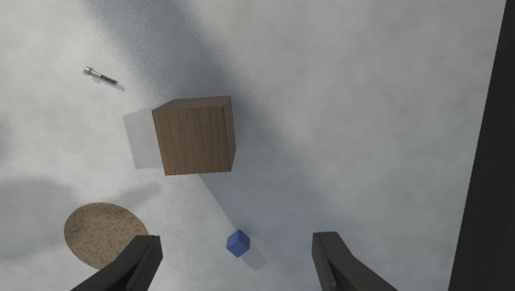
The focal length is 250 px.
To bring the tool in line with the coaster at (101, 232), nudge it left.
The axial distance from the jaws to the point at (243, 194) is 16 cm.
With respect to the gripper tips, the lateral displacement of the bolt is 15 cm to the left.
Between the cube at (195, 135) and the cube at (238, 243), my fingertips are closest to the cube at (195, 135).
